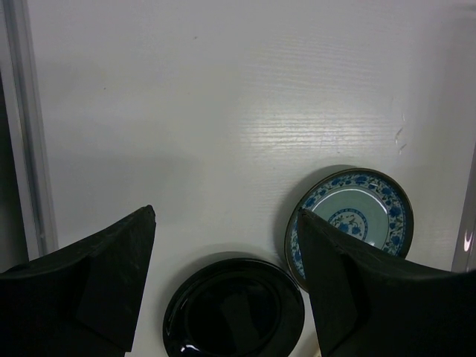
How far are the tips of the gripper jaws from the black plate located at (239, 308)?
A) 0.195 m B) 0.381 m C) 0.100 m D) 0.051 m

A)

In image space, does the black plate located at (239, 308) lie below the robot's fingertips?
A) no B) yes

B)

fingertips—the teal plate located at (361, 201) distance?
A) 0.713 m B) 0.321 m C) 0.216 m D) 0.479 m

C)

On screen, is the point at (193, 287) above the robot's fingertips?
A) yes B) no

B)

